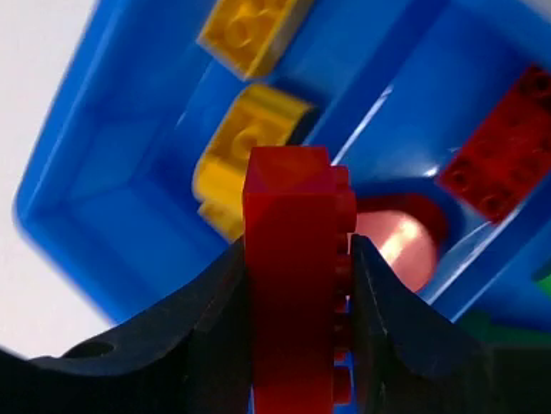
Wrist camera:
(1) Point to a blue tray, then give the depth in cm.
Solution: (86, 182), 27 cm
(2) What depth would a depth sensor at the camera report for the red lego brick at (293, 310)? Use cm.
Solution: 12
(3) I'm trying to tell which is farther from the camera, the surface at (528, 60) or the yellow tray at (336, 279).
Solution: not in this picture
